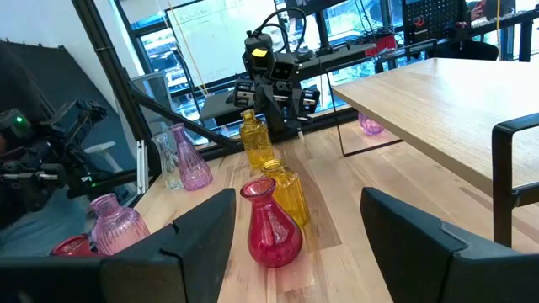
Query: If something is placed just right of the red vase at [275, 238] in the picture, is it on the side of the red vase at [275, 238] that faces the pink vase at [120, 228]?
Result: No.
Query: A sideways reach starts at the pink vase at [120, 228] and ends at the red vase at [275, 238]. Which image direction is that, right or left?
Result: Right.
